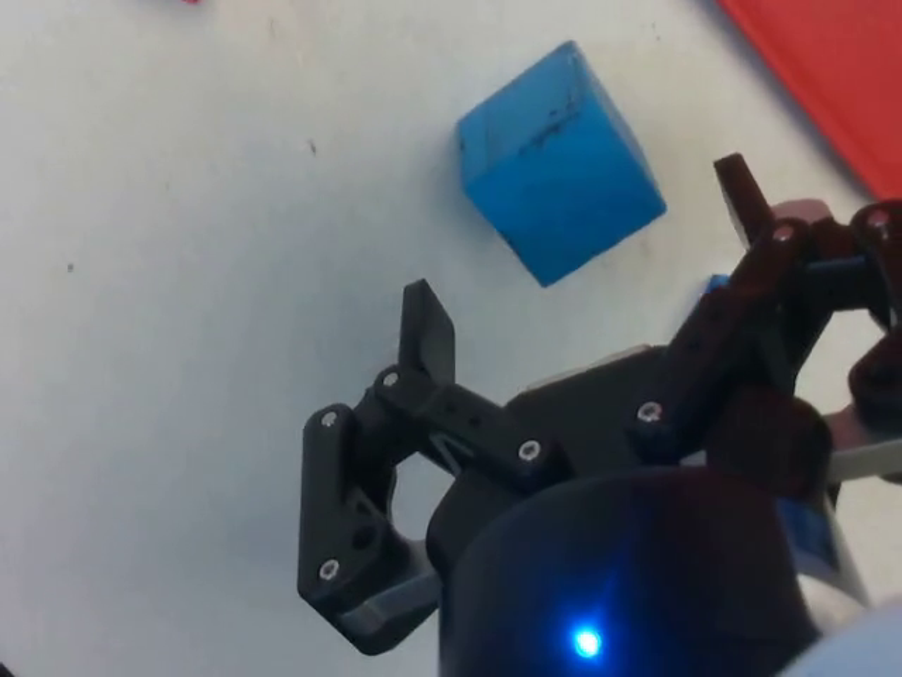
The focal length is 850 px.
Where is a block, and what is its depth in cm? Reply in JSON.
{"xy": [561, 160], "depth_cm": 26.5}
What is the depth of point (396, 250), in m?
0.341
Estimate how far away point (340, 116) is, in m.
0.307
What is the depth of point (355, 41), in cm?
29.1
